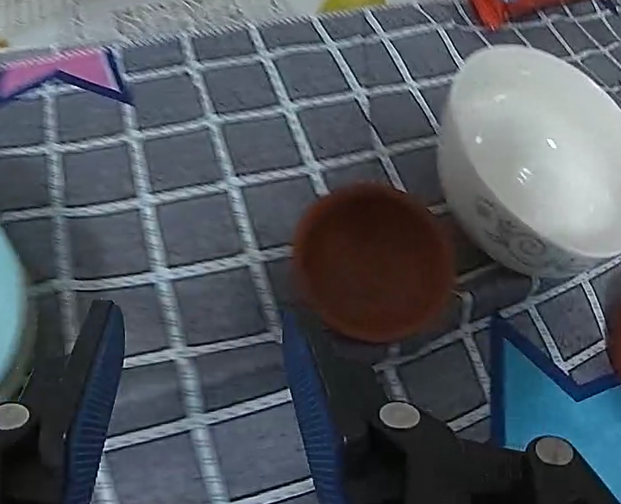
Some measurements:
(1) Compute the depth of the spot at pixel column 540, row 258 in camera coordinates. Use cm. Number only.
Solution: 21.6
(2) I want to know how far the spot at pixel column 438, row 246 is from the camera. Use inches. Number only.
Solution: 9.0
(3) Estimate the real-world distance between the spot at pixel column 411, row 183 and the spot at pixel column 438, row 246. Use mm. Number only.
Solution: 56
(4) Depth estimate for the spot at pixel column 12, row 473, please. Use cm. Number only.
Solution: 6.4
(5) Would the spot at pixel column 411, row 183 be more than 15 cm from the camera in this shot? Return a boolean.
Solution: True
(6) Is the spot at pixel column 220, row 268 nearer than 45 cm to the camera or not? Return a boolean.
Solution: True
